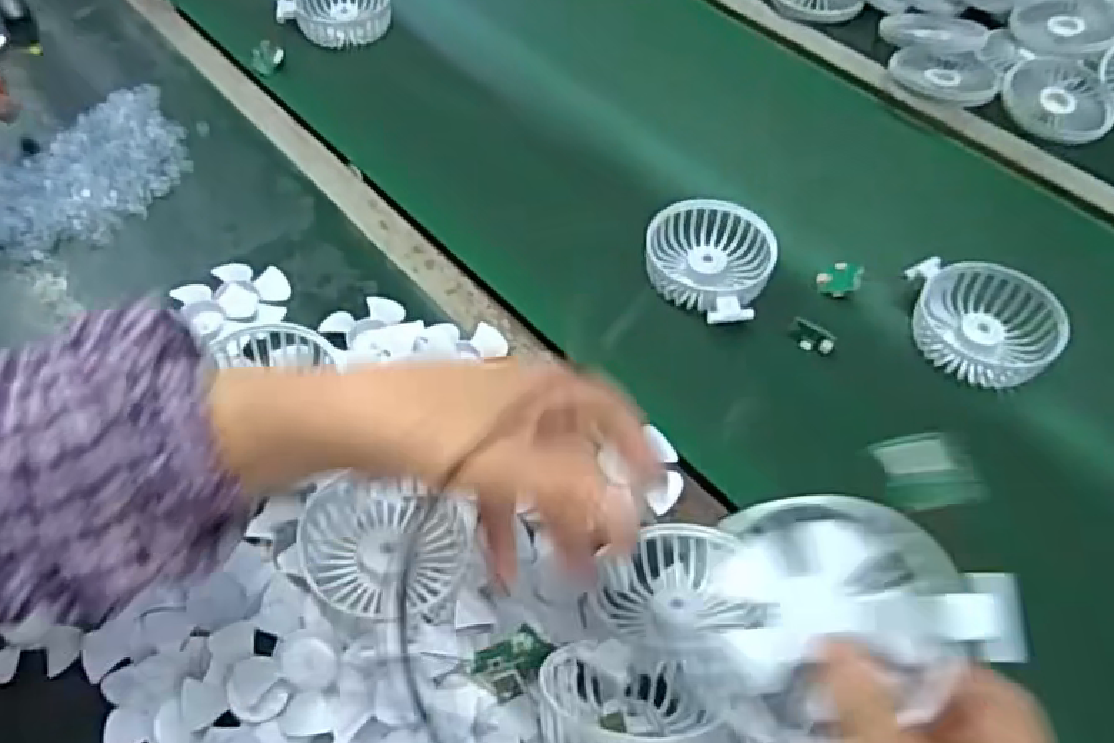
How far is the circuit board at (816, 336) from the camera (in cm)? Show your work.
Edges: (791, 329), (836, 348)
True size ≈ 3.2 cm
Apparent size = √((836 - 791)² + (348 - 329)²) = 49 px
Focal length ≈ 880 px
Depth = focal length × true size / apparent size = 880 × 3.2 / 49 = 57.5 cm
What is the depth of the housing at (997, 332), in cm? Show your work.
Edges: (911, 327), (1071, 327)
True size ≈ 10.7 cm
Apparent size = 1071 - 911 = 160 px
Depth = focal length × true size / apparent size = 880 × 10.7 / 160 = 58.9 cm
